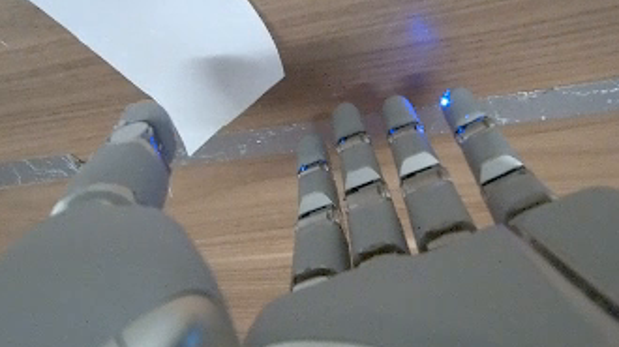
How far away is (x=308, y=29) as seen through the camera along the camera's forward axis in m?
0.198

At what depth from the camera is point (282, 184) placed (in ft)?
0.870

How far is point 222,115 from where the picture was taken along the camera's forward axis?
0.695 feet

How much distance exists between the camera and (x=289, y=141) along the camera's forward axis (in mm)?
242

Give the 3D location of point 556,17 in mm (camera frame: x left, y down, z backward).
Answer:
(-113, -66, -192)

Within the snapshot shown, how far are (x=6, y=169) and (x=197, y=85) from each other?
152 mm

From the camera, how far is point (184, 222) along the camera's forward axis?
290mm

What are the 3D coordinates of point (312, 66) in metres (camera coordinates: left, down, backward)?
(-0.001, -0.051, -0.211)

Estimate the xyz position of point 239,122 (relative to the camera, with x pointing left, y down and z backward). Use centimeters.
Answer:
(4.0, -2.7, -23.5)

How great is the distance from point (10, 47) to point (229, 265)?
0.191 m

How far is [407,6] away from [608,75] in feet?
0.357

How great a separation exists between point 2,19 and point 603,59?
0.295m

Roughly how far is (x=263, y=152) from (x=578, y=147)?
179 mm

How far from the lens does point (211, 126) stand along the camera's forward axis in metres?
0.216

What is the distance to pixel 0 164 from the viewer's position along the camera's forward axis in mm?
261

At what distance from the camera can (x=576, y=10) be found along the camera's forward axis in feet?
0.622

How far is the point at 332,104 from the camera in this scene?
225 millimetres

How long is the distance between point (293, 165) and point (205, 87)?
0.235 feet
